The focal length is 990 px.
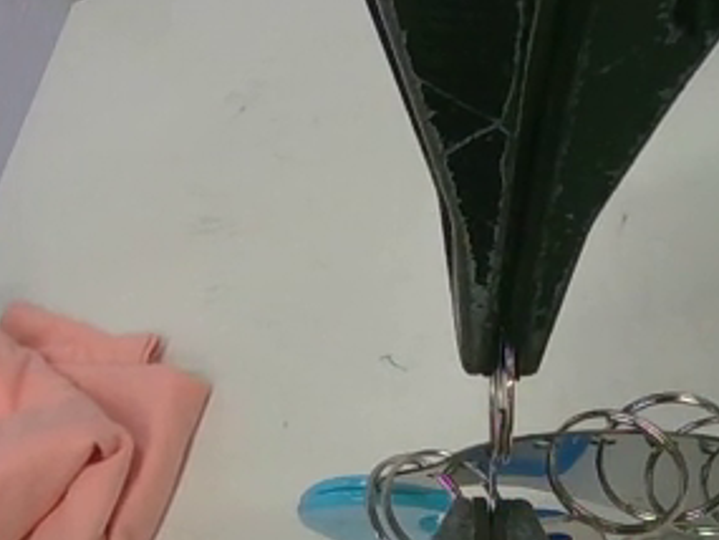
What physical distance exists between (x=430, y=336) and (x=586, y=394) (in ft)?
0.274

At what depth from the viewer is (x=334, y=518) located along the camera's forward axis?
0.628 ft

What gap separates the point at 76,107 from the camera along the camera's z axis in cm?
72.3

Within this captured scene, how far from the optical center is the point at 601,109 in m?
0.110

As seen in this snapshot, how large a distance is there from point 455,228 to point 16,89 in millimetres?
722

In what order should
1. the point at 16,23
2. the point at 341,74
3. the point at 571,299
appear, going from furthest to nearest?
the point at 16,23, the point at 341,74, the point at 571,299

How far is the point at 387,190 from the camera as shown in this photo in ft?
1.548

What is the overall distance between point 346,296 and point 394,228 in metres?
0.038

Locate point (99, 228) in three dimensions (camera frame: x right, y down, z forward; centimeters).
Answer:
(-15.1, -2.3, 62.0)

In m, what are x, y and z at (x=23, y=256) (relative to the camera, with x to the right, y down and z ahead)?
(-0.207, -0.006, 0.659)

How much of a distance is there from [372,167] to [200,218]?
0.384 ft

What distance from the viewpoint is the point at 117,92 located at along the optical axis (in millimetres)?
699

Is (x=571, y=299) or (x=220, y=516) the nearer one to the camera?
(x=571, y=299)

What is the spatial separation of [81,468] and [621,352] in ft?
0.788

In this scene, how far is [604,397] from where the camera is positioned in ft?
1.105

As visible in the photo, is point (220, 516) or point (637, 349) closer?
point (637, 349)

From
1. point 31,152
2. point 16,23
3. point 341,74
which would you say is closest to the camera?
point 341,74

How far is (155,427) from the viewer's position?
0.454 meters

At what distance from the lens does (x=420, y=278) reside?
427 mm

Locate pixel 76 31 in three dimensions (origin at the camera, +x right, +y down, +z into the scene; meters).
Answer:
(-0.205, -0.173, 0.792)

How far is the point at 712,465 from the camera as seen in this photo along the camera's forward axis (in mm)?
144

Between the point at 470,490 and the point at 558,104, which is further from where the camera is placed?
the point at 470,490

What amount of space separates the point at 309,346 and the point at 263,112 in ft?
0.581
